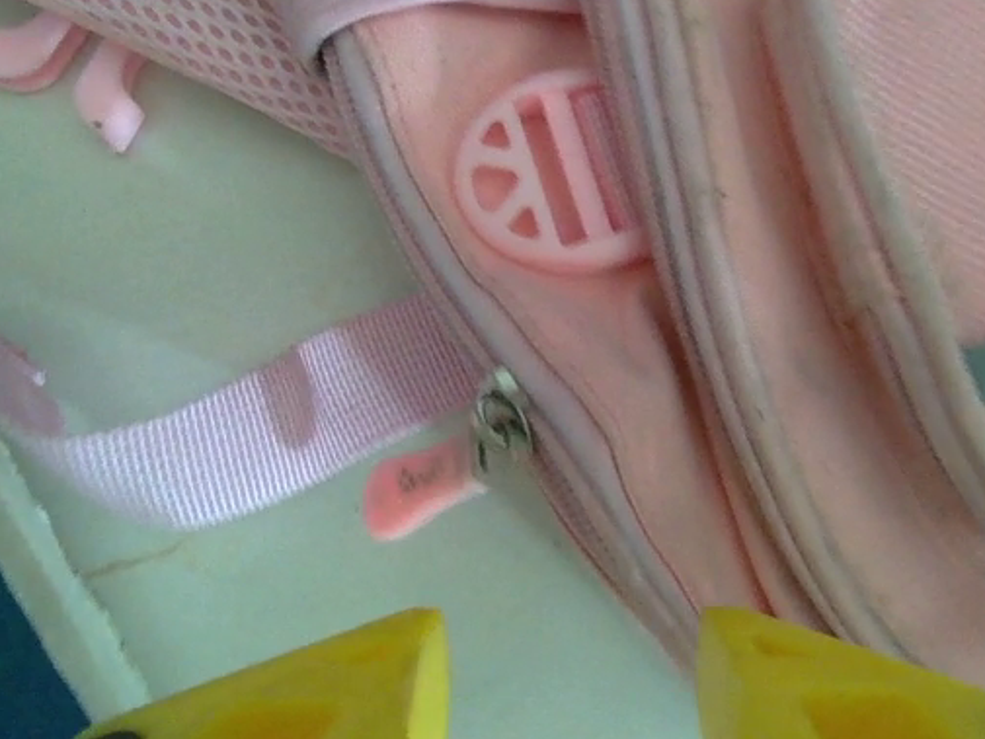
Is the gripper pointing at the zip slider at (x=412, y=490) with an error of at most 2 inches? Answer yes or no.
yes

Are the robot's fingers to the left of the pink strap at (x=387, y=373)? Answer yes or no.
no

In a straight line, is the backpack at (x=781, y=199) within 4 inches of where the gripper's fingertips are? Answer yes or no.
yes

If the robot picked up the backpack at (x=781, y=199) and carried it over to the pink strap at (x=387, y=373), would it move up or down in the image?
down

